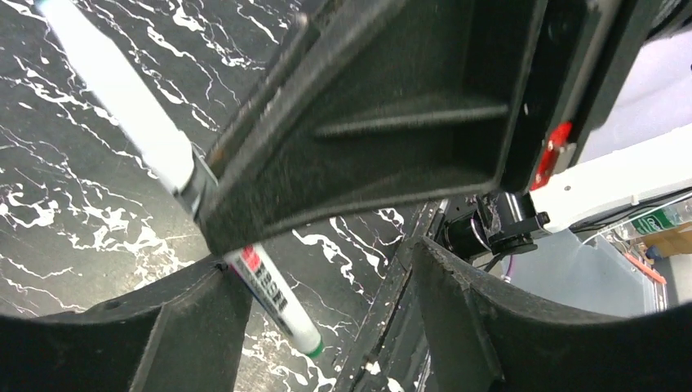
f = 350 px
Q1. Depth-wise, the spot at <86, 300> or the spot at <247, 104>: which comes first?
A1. Comparing the spot at <86, 300> with the spot at <247, 104>, the nearer to the camera is the spot at <247, 104>.

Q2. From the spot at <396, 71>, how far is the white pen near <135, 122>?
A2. The direct distance between the spot at <396, 71> and the white pen near <135, 122> works out to 2.2 in.

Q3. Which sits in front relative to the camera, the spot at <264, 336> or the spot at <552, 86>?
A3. Of the spot at <264, 336> and the spot at <552, 86>, the shallower in depth is the spot at <552, 86>.

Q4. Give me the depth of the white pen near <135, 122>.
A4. The distance between the camera and the white pen near <135, 122> comes out to 2.6 in.

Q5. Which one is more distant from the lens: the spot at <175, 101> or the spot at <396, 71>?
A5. In terms of distance to the camera, between the spot at <175, 101> and the spot at <396, 71> the larger belongs to the spot at <175, 101>.

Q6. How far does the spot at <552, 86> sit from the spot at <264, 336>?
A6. The direct distance between the spot at <264, 336> and the spot at <552, 86> works out to 13.4 in.

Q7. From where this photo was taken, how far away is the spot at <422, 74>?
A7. Seen from the camera, the spot at <422, 74> lies at a depth of 3.4 in.

